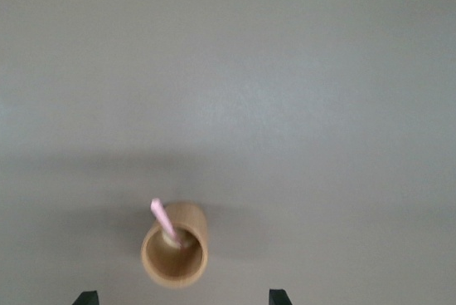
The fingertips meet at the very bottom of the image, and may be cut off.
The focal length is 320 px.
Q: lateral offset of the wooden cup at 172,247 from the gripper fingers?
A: left by 1.5in
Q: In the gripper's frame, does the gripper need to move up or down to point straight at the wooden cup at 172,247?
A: down
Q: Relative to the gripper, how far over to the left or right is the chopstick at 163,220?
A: left by 1.4in
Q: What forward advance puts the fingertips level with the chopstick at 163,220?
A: 8.5in
